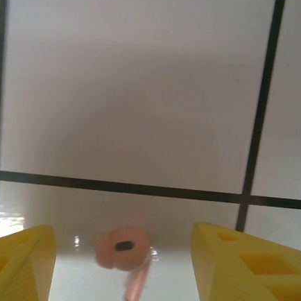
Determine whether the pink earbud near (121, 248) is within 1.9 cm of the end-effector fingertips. Yes.
